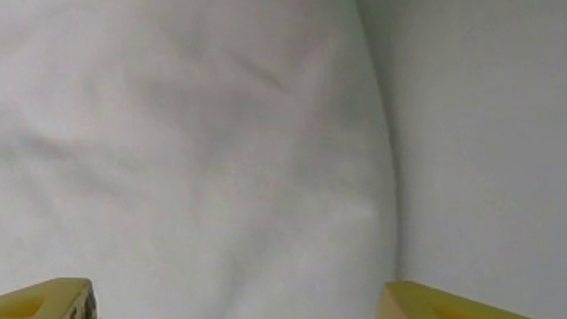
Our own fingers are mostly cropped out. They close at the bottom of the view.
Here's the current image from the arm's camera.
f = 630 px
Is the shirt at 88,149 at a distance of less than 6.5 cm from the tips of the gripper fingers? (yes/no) no
